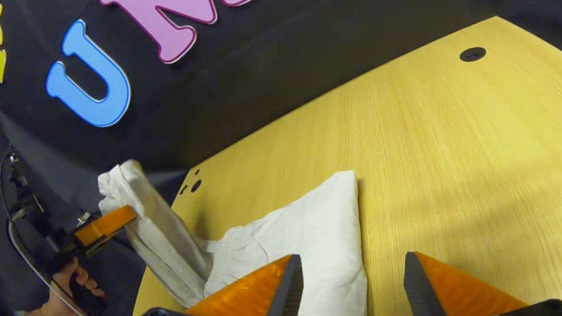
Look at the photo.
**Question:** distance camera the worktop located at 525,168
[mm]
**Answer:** Around 218 millimeters

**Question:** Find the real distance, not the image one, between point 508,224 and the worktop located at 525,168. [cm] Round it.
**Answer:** Around 8 centimeters

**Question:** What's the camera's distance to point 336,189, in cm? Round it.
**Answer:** Around 38 centimeters

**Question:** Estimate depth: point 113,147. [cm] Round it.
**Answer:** Around 87 centimeters

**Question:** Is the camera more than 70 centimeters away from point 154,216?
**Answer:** No

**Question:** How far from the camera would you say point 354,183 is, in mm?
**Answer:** Around 379 millimeters

